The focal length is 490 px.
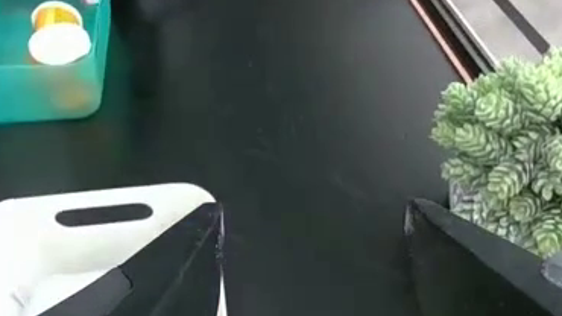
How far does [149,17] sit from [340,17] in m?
0.210

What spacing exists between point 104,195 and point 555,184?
0.824ft

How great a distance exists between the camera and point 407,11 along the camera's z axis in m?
0.567

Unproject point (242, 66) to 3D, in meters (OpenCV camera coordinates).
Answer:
(-0.038, -0.091, 0.489)

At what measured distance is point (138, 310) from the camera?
0.062 metres

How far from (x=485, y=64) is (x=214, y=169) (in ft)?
0.946

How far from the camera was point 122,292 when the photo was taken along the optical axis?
6.7cm

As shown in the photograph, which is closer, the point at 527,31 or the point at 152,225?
the point at 152,225

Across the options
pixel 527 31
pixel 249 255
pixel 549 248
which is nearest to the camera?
pixel 549 248

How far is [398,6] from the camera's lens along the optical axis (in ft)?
1.874

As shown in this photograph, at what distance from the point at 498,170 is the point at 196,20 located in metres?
0.368

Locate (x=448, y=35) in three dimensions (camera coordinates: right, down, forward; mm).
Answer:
(181, -132, 531)

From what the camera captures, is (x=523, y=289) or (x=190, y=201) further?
(x=190, y=201)

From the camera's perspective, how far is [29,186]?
1.254ft

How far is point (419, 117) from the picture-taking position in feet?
1.487

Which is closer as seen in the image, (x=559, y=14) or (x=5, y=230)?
(x=5, y=230)

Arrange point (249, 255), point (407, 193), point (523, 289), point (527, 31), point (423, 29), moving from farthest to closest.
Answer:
point (527, 31) → point (423, 29) → point (407, 193) → point (249, 255) → point (523, 289)

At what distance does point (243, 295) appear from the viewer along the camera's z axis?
33.3cm

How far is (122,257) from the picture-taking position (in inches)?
12.90

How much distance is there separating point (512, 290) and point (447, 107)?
10.99 inches

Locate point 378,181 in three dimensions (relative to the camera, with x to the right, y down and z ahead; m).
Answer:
(0.079, 0.019, 0.403)

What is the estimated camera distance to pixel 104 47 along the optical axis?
0.453 meters

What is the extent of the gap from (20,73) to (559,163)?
0.370 meters
